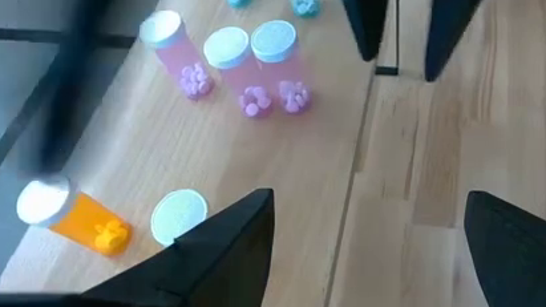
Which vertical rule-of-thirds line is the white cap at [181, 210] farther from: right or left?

Right.

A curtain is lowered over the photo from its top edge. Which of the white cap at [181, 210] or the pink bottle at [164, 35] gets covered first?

The pink bottle.

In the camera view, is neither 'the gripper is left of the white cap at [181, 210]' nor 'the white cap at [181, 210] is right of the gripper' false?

No.

